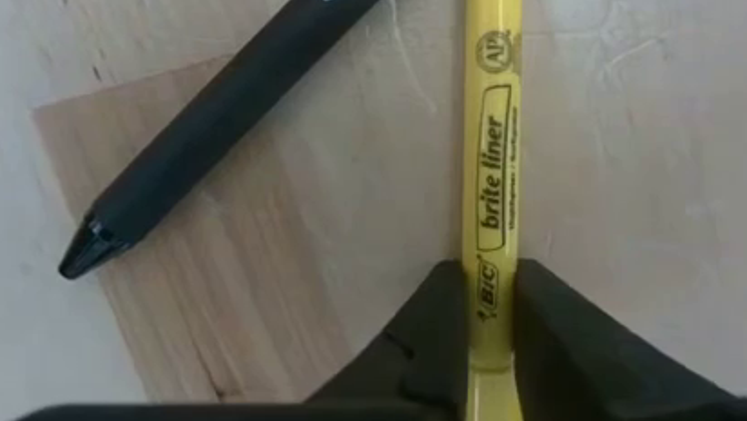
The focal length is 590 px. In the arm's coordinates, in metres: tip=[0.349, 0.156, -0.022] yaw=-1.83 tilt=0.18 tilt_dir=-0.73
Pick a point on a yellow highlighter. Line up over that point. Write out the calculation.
Yellow highlighter: pixel (492, 124)
Spot straight below the gripper: (482, 282)
Gap right in the image ≈ -0.002 m
Gap up in the image ≈ 0.030 m
Image right, in the arm's axes = (cos(yaw), sin(yaw)) = (cos(-1.83), sin(-1.83)) = (-0.256, -0.967)
Image up, in the arm's axes = (-sin(yaw), cos(yaw)) = (0.967, -0.256)
Move = gap right * image right + gap up * image up = -0.002 * (-0.256, -0.967) + 0.030 * (0.967, -0.256) = (0.030, -0.006) m
Target = tip + move = (0.349, 0.156) + (0.030, -0.006) = (0.379, 0.150) m
Length of the move = sqrt(0.030^2 + (-0.006)^2) = 0.031 m
Lined up already (within 0.02 m)? 0.031 >= 0.02, so no
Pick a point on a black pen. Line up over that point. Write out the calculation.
Black pen: pixel (280, 51)
Spot straight below the gripper: (482, 282)
Gap right in the image ≈ -0.033 m
Gap up in the image ≈ 0.041 m
Image right, in the arm's axes = (cos(yaw), sin(yaw)) = (cos(-1.83), sin(-1.83)) = (-0.256, -0.967)
Image up, in the arm's axes = (-sin(yaw), cos(yaw)) = (0.967, -0.256)
Move = gap right * image right + gap up * image up = -0.033 * (-0.256, -0.967) + 0.041 * (0.967, -0.256) = (0.048, 0.021) m
Target = tip + move = (0.349, 0.156) + (0.048, 0.021) = (0.397, 0.177) m
Length of the move = sqrt(0.048^2 + 0.021^2) = 0.052 m
Lined up already (within 0.02 m)? 0.052 >= 0.02, so no
